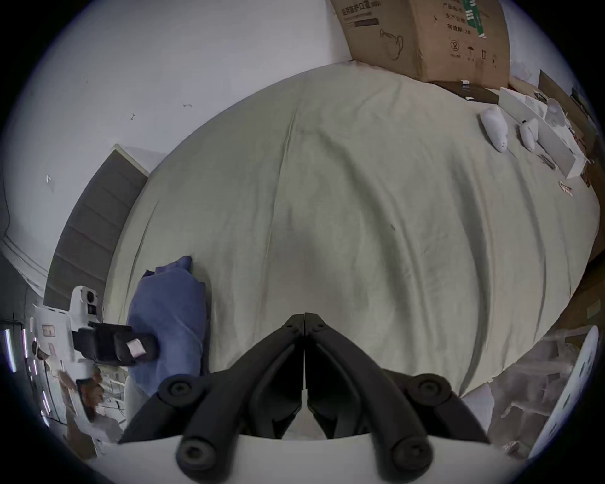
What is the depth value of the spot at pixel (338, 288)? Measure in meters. 0.158 meters
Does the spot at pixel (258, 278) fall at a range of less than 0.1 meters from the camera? No
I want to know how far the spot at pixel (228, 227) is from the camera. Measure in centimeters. 25.0 centimeters
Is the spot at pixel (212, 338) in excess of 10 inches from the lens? No
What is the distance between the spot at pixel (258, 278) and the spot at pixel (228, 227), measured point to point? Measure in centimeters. 10.3 centimeters
